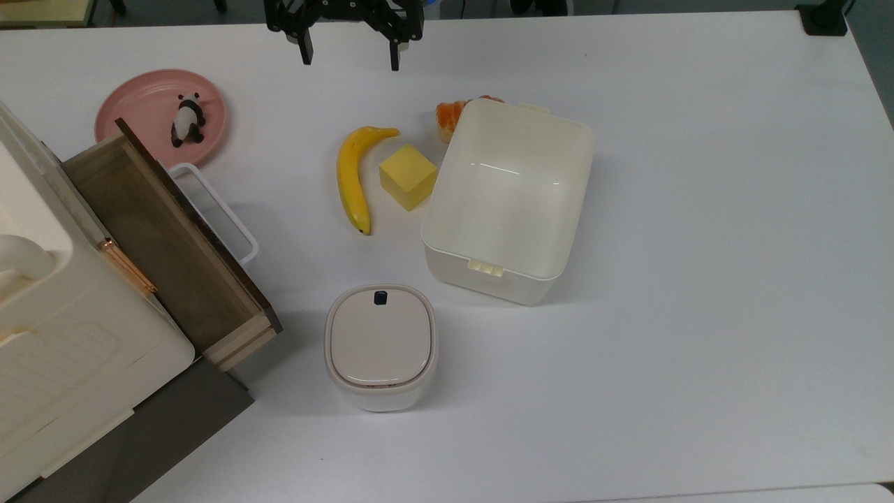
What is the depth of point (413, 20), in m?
0.591
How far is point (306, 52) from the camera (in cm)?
64.0
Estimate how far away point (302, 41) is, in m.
0.625
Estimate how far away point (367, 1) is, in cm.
57.7
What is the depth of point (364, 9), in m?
0.576
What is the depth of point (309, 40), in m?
0.646
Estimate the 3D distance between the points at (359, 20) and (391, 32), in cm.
3.2
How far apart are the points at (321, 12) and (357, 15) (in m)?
0.034
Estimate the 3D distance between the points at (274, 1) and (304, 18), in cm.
3.0
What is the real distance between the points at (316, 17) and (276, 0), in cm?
3.9
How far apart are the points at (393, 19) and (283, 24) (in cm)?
10.8
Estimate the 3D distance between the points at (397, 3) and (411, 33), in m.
0.036
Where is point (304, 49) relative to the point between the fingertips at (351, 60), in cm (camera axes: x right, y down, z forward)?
-4.4, -0.5, -2.2
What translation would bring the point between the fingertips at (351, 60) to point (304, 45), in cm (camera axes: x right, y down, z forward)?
-4.4, -0.6, -2.8
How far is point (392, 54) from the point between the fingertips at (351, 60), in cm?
5.3
